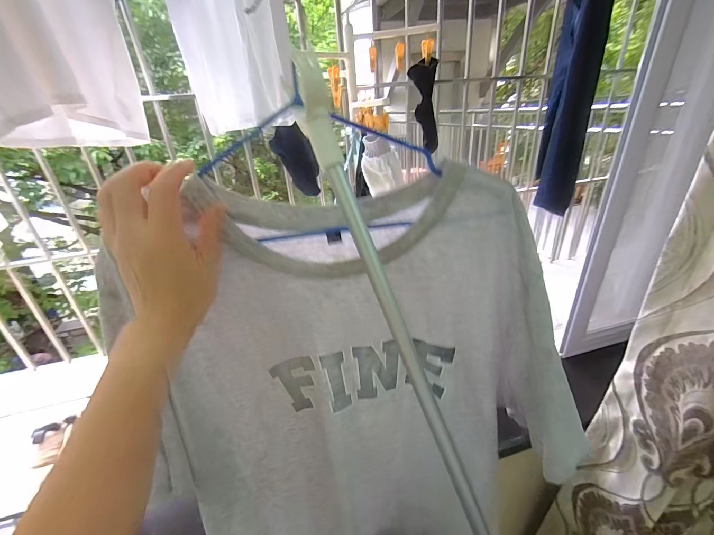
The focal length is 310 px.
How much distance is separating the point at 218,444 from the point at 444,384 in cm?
26.9

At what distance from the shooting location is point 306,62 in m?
0.236

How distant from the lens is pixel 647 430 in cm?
48.5

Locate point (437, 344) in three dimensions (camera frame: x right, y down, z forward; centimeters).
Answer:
(9.2, 8.8, 35.8)

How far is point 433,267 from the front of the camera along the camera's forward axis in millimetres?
328

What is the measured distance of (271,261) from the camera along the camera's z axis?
0.301 m

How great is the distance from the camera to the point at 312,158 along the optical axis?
812 mm

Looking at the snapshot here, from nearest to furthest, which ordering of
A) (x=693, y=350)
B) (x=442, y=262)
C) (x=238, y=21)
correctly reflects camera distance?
(x=442, y=262), (x=693, y=350), (x=238, y=21)

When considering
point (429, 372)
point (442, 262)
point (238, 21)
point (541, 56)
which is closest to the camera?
point (442, 262)

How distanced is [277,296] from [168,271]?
0.107 m

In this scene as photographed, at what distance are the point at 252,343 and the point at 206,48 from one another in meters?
0.796

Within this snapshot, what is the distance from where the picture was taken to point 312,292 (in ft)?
1.052

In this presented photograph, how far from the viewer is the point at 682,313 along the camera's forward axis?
41.8 centimetres

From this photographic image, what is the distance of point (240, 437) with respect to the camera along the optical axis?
0.367 meters

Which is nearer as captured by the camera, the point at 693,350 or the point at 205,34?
the point at 693,350

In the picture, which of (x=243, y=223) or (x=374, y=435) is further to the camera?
(x=374, y=435)

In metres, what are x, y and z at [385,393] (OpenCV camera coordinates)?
(0.036, 0.156, 0.390)

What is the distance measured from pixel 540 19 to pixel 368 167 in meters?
1.020

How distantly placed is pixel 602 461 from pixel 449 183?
2.056 ft

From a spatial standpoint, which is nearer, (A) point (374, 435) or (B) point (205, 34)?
(A) point (374, 435)

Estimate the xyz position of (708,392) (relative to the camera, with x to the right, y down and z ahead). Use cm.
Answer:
(45.7, 16.3, 40.7)

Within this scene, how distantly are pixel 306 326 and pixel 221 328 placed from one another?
8.6cm

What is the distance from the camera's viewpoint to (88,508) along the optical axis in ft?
0.743
